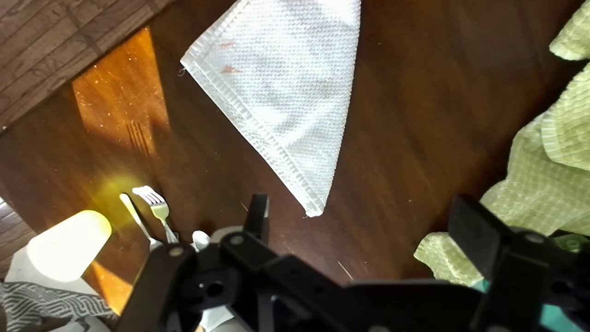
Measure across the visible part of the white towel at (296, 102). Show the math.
Real size ≈ 17.9 cm
Edges: (204, 90), (347, 109)
Apparent size = sqrt((347 - 204)^2 + (109 - 90)^2) = 144 px
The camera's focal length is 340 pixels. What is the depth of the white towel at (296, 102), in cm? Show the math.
Depth = focal length * real size / apparent size = 340 * 17.9 / 144 = 42.3 cm
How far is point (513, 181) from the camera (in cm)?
39.1
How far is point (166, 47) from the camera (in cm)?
40.8
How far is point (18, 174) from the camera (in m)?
0.516
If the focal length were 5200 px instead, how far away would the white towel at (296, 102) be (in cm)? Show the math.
Depth = focal length * real size / apparent size = 5200 * 17.9 / 144 = 646.4 cm
